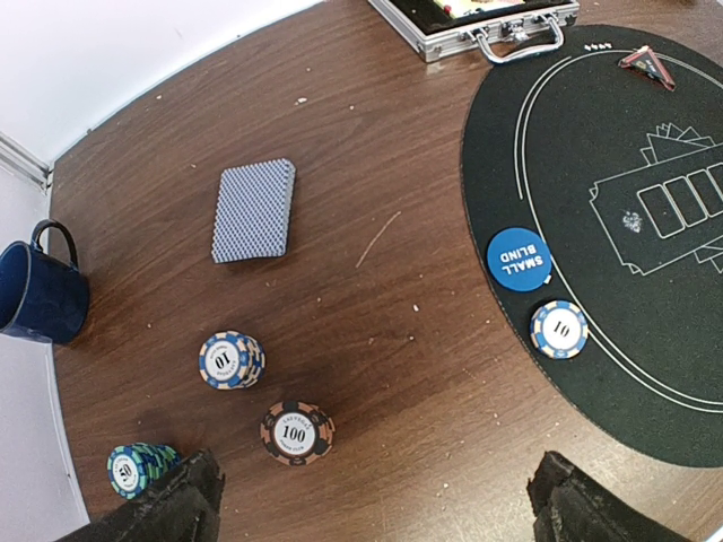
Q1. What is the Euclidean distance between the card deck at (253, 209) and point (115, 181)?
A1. About 21.8 cm

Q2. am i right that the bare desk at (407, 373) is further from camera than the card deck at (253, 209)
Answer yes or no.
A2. No

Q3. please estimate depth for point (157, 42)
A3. About 37.8 cm

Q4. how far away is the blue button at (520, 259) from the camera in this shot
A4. About 26.0 cm

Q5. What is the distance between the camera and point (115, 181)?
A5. About 36.2 cm

